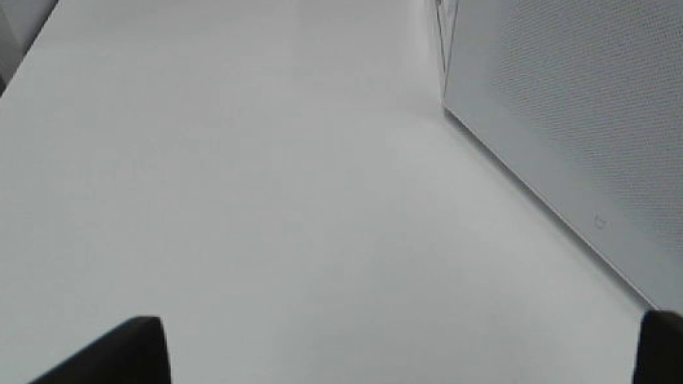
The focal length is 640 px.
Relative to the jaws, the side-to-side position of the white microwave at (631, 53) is 0.130 m to the right.
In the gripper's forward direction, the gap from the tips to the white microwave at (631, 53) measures 0.257 m.
